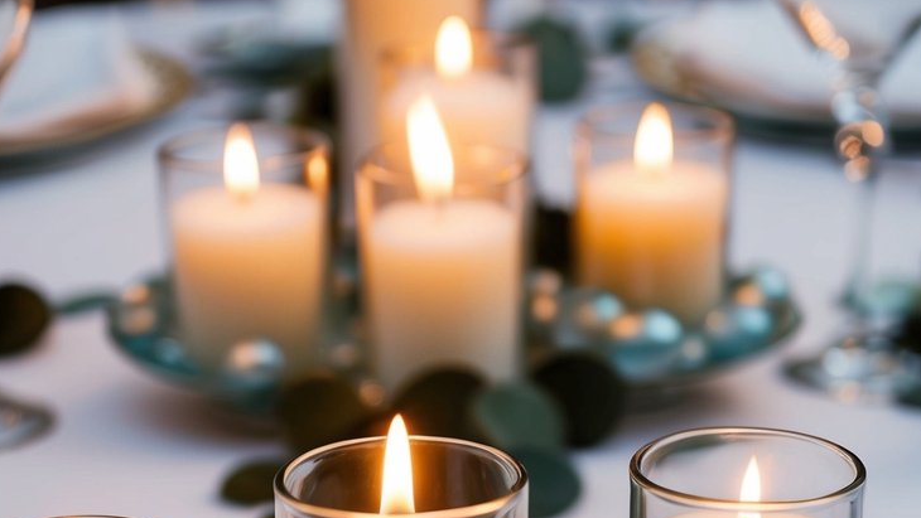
[request] The round glass tray seen at <550, 324> — depth?
Options: 113 cm | 80 cm | 40 cm | 57 cm
[reply] 113 cm
[request] how far is it the surface at <679, 327> to the surface at <71, 43>
Options: 46 cm | 88 cm
[reply] 46 cm
[request] Estimate the real-world distance between the surface at <99, 424> and the round glass tray seen at <550, 324>.
Options: 41 cm | 19 cm | 9 cm | 90 cm
[reply] 19 cm
[request] Please report the distance between the lens and the surface at <71, 43>.
Options: 142 cm | 261 cm | 77 cm | 482 cm
[reply] 142 cm
[request] Range to the surface at <679, 327>?
Options: 110 cm | 223 cm
[reply] 110 cm
[request] how far away is the surface at <781, 388> from the camera in this shot
Options: 42 cm | 26 cm | 69 cm | 113 cm
[reply] 113 cm
[request] what depth is the surface at <99, 424> at
Options: 111 cm | 51 cm
[reply] 111 cm
